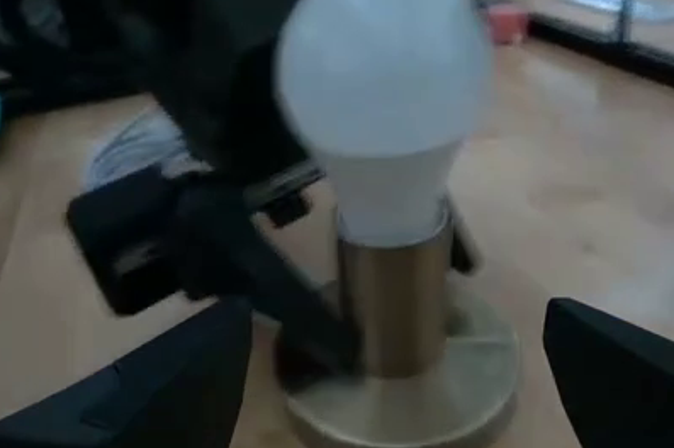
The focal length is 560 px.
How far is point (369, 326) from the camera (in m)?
0.197
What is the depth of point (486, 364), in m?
0.213
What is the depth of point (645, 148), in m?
0.377
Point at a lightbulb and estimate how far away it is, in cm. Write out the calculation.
Position in the image: (384, 51)
Edges: (302, 143), (489, 50)
Span in pixels = sqrt((489 - 302)**2 + (143 - 50)**2) = 209 px
Actual span ~ 5.7 cm
Depth = focal length * actual span / span in pixels = 560 * 5.7 / 209 = 15.3 cm
